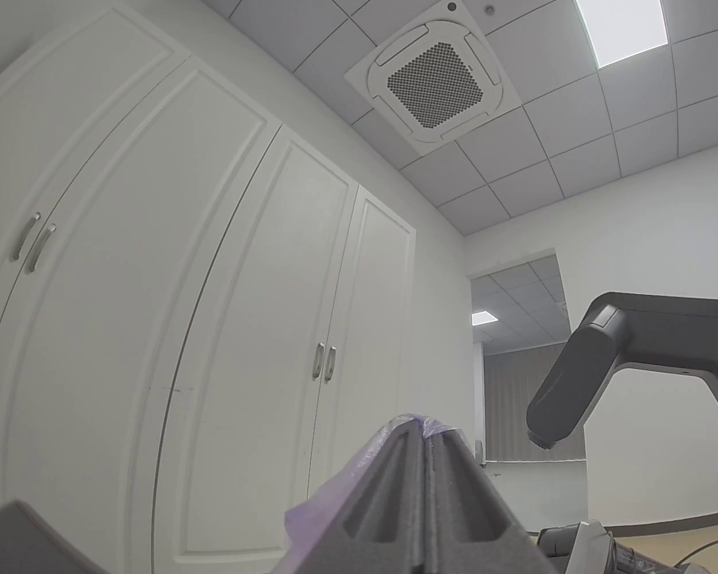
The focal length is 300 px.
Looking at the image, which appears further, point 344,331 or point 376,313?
point 376,313

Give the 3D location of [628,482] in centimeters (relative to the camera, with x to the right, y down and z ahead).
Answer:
(176.3, 141.4, 127.5)

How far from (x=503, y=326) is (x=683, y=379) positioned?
4301 millimetres

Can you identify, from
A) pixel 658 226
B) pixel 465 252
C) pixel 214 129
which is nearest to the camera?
pixel 214 129

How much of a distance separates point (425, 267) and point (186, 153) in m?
2.049

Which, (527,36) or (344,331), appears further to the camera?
(527,36)

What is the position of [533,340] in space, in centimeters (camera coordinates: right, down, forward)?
(386.8, 124.4, 585.0)

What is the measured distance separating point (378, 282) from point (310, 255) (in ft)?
1.025

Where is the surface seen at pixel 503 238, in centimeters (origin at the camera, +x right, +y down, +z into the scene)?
(149.1, -51.0, 281.6)

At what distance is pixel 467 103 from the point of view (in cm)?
175.7

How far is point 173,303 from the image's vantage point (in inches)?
25.68

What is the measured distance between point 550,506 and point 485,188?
3.408 metres

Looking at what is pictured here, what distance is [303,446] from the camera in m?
0.781

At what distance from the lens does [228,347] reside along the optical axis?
2.368 feet

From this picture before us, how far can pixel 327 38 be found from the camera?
157.4 centimetres

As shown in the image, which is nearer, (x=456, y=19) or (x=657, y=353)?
(x=657, y=353)

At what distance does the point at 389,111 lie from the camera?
1961 millimetres

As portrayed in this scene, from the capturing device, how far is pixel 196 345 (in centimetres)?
66.9

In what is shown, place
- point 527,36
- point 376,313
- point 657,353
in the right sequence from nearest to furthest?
point 657,353 → point 376,313 → point 527,36

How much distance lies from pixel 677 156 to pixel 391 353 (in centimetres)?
294.1

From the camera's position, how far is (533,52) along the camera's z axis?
1317mm

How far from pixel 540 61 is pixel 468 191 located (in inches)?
53.32

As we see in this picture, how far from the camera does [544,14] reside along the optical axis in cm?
108.3
